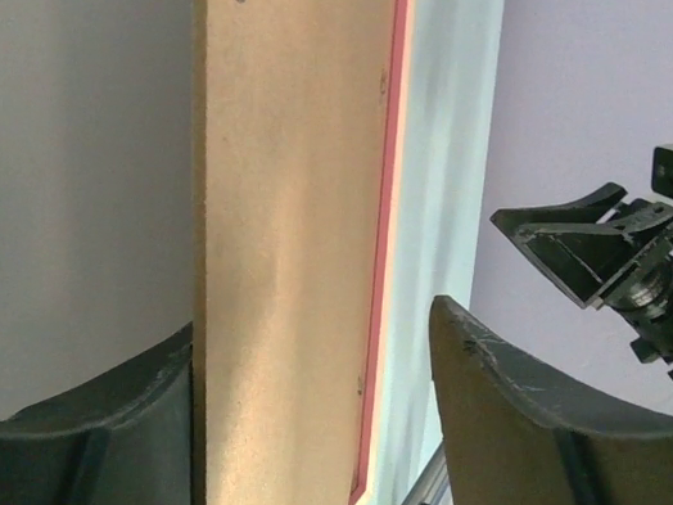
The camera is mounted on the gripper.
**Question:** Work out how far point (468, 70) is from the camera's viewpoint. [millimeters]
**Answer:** 573 millimeters

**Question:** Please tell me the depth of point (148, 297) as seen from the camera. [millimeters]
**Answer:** 218 millimeters

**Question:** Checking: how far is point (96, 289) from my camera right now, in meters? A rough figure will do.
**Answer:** 0.20 meters

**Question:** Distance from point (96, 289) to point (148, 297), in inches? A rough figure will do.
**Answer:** 1 inch

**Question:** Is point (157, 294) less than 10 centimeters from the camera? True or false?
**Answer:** false

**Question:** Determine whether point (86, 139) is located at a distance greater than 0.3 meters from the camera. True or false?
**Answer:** false

